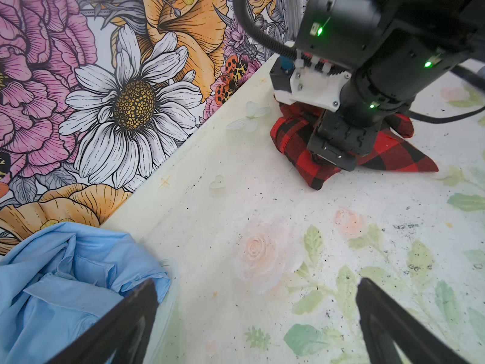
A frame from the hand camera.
For the fingers to point straight at the blue garment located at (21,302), how much horizontal and vertical travel is needed (inches)? Digits only. Use signs: + is right and up. [-12.3, -6.8]
Which direction, left or right, aligns the end effector with the cloth located at (393,154)? right
Let me know the depth of the blue garment. Use inches. Digits only. 10.6
